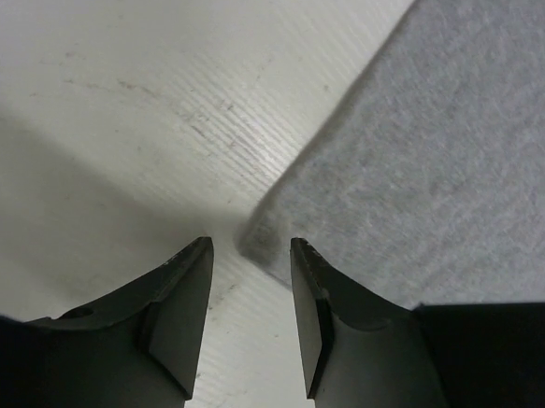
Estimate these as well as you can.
Checking: how far is the spot at 459,239 from my camera right now?
23.1 cm.
What distance separates the spot at 469,12 from the camera?
18.9 cm.
What's the camera depth reading for the spot at 298,232?
17.3 cm.
Give an estimate of the distance between the spot at 227,20 and the spot at 469,12.
13.4 cm.
What's the depth of the spot at 227,20 in this frame?
13.5 cm.
I want to know how far the spot at 408,260 is from the camera.
21.5 cm.
